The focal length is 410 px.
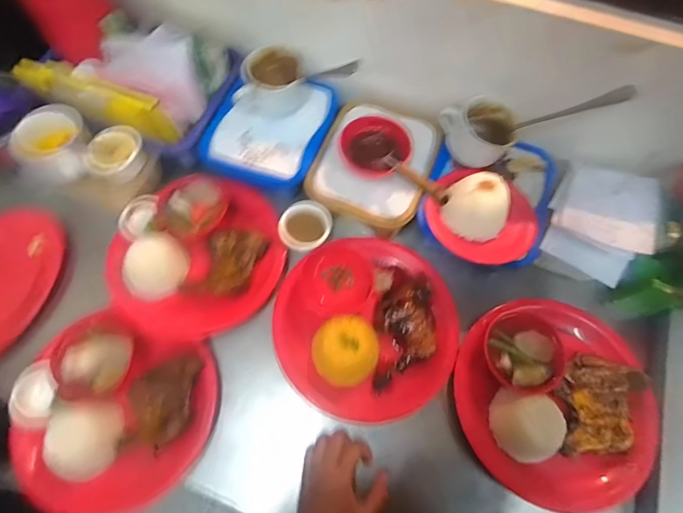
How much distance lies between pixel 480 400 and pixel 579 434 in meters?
0.119

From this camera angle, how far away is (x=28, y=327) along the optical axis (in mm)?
568

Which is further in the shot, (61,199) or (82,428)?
(61,199)

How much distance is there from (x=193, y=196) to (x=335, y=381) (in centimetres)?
33.2

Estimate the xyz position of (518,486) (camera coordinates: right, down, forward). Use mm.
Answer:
(213, 276, 510)

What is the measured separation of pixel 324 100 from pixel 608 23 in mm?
372

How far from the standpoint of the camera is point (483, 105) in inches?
21.33

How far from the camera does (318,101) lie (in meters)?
0.627

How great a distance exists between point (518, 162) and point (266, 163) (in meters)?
0.375

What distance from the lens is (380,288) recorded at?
584 mm

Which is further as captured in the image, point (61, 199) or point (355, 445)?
point (61, 199)

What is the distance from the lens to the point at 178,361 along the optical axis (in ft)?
1.720

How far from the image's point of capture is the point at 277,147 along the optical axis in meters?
0.603

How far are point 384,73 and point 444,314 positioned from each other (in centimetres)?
36.3

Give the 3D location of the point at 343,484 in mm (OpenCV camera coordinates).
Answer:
(2, 261, 482)

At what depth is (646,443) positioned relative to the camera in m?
0.509

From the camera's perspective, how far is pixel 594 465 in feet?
1.668

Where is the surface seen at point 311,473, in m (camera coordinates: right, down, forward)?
(-0.036, 0.254, 0.493)

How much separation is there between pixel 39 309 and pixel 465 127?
65.5 cm

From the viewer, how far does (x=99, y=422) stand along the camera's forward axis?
49.7cm
